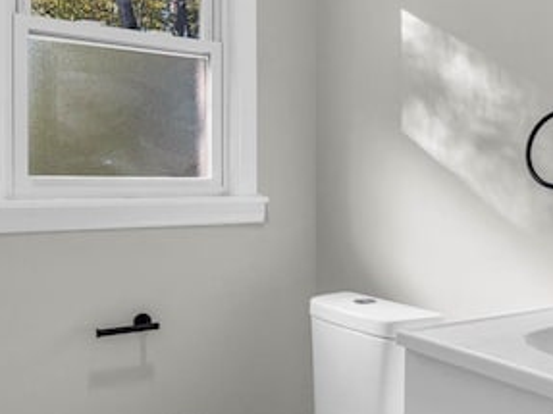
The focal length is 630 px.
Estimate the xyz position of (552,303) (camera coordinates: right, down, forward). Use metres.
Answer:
(0.63, 0.22, 1.39)

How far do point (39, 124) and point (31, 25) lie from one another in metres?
0.27

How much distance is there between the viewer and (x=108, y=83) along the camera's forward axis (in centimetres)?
196

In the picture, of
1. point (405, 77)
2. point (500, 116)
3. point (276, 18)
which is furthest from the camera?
point (276, 18)

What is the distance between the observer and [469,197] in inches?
63.5

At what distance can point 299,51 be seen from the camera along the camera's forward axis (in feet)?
7.22

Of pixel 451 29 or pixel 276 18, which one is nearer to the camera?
pixel 451 29

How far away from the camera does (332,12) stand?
2.14 meters

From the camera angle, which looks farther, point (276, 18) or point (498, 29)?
point (276, 18)

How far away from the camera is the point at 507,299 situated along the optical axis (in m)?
1.51

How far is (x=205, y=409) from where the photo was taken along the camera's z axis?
206 centimetres

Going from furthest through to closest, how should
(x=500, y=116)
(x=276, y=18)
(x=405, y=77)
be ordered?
(x=276, y=18) > (x=405, y=77) > (x=500, y=116)

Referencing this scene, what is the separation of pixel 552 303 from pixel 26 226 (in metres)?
1.37

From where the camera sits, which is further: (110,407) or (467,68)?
(110,407)

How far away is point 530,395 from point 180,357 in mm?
1345

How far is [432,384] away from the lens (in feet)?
3.38

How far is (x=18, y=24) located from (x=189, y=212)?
2.35 ft

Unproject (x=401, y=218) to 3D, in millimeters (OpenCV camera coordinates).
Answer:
(379, 34, 1849)

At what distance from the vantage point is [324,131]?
86.5 inches

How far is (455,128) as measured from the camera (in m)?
1.64

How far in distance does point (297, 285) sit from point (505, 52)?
110 centimetres

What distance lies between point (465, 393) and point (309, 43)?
1.54m

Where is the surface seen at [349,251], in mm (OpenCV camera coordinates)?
(250, 147, 2082)
